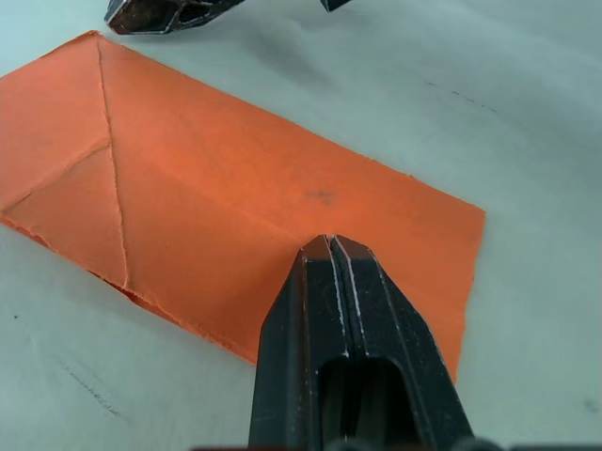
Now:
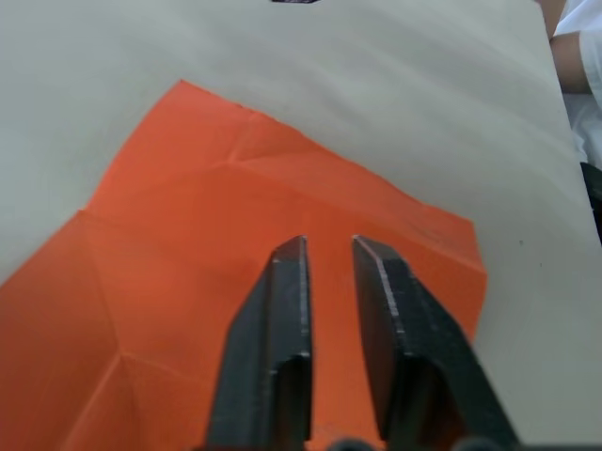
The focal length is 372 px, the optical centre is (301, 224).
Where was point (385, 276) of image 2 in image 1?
on the gripper
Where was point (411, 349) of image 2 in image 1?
on the gripper
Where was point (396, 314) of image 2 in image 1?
on the gripper
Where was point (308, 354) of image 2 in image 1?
on the gripper
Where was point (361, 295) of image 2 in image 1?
on the gripper
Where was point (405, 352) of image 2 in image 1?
on the gripper
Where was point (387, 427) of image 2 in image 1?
on the gripper
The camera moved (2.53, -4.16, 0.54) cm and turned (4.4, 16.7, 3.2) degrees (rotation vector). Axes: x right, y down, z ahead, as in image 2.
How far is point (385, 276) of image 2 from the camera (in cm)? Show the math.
Same point in image 1: it moves with the camera, so can't triangulate
Depth ≈ 7.3 cm
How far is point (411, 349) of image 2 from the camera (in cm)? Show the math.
Same point in image 1: it moves with the camera, so can't triangulate
Depth ≈ 6.0 cm
